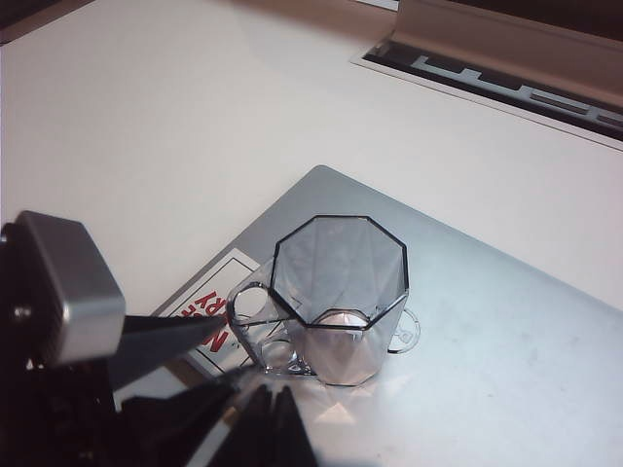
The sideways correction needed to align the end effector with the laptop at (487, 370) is 12.5 cm right.
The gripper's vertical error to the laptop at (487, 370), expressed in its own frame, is 16.3 cm down.
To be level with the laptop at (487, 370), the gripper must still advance 15.5 cm.
